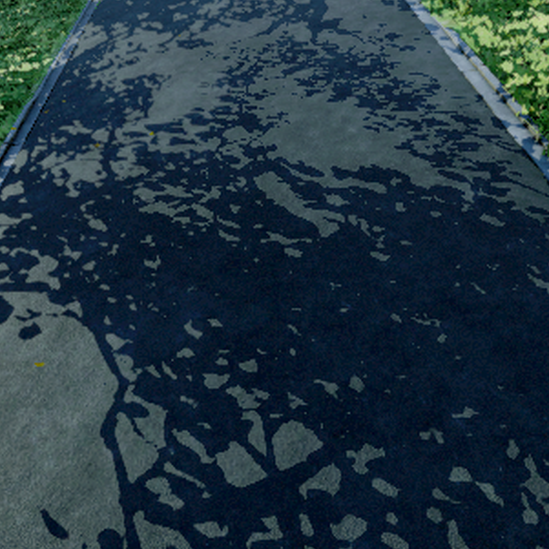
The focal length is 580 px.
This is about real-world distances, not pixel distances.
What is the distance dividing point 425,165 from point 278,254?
2118 millimetres

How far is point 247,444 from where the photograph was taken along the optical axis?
467cm

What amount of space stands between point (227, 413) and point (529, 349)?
7.89 ft

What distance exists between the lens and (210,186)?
274 inches

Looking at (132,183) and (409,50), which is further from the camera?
(409,50)

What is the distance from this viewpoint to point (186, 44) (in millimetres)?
10208

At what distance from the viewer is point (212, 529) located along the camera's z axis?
169 inches

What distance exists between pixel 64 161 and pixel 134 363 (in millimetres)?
3866

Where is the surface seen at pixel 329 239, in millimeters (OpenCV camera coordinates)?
(539, -398, 6074)

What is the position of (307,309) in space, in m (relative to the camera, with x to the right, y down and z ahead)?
(0.27, 0.26, 5.48)

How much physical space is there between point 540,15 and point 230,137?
508 cm

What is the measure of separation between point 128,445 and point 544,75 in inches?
265

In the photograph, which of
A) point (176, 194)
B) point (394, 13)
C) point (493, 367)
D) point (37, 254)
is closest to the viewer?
point (493, 367)

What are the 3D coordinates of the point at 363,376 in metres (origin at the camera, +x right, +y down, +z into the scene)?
(0.68, 0.74, 4.95)

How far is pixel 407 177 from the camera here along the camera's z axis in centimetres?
662

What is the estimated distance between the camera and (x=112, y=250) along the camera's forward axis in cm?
638

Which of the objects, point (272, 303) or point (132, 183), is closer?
point (272, 303)

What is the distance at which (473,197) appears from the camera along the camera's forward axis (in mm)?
6254

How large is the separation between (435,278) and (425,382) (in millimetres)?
1091

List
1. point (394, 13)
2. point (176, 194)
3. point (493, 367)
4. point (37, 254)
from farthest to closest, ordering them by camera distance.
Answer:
point (394, 13), point (176, 194), point (37, 254), point (493, 367)

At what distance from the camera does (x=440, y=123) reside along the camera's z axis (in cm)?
729

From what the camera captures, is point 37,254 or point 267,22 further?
point 267,22

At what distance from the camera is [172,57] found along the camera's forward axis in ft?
32.4
